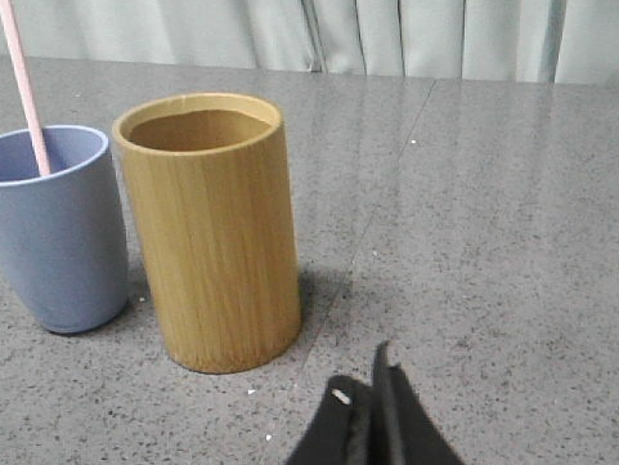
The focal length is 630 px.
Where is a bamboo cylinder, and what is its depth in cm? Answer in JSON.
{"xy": [201, 153], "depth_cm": 28.1}
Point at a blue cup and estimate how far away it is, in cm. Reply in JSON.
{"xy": [53, 231], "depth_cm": 33.2}
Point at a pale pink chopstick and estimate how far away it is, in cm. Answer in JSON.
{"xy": [35, 130], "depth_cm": 36.8}
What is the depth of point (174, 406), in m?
0.327
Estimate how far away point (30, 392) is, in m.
0.339
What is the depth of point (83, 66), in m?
0.862
